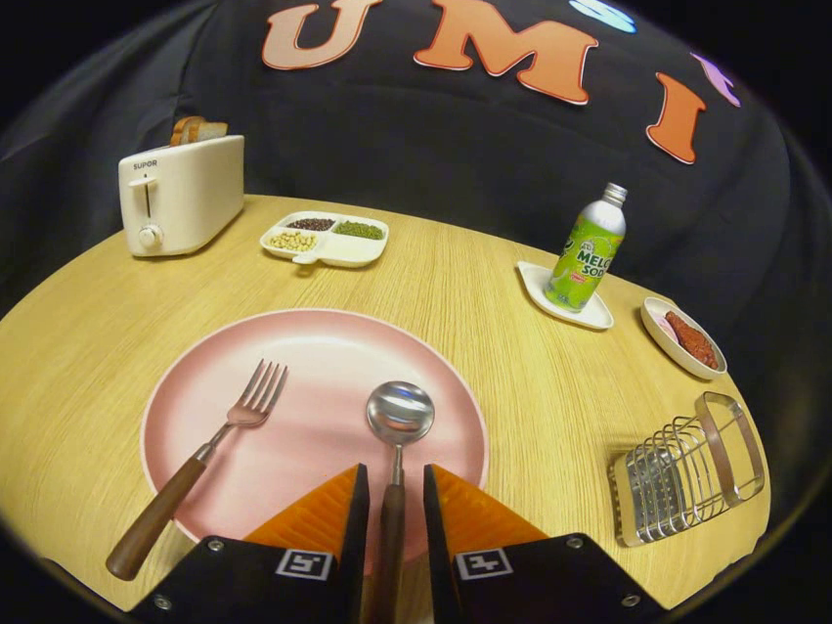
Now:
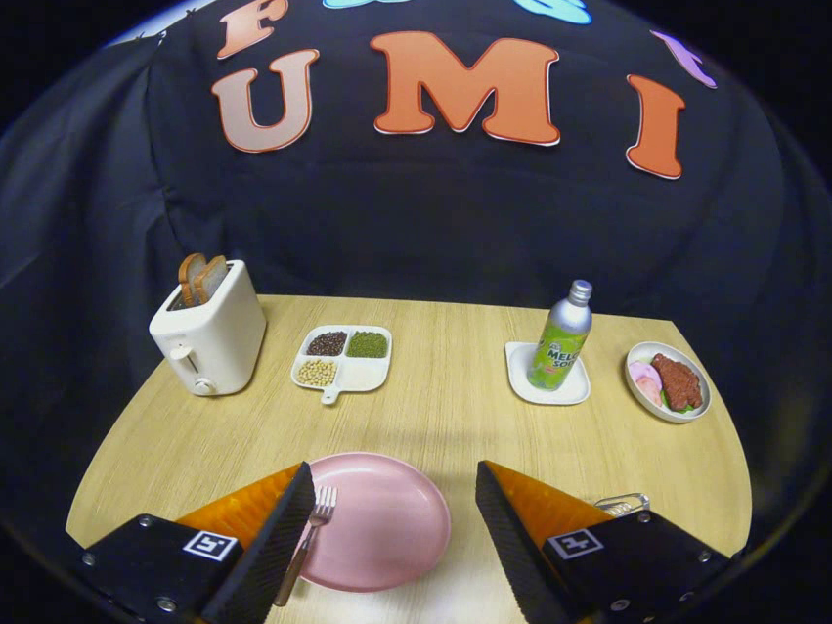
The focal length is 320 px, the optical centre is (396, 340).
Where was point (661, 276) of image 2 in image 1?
[664, 253]
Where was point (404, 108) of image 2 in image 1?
[446, 48]
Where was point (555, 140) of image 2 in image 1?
[583, 101]
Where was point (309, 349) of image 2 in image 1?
[288, 225]
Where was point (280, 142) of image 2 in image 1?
[313, 61]
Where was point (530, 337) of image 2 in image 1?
[544, 264]
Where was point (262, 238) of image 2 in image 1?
[261, 153]
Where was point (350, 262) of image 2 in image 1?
[348, 181]
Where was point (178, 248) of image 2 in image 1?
hidden
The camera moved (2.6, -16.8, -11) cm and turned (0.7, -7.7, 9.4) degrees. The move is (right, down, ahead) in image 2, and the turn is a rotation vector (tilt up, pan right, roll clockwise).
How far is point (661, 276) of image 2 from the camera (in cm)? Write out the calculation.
Match in image 1: (664, 253)
Lens distortion: too large to triangulate
Depth by eye ≈ 58.0 cm
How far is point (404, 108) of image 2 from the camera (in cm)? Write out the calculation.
Match in image 1: (446, 48)
Lens distortion: too large to triangulate
Depth by eye ≈ 46.1 cm
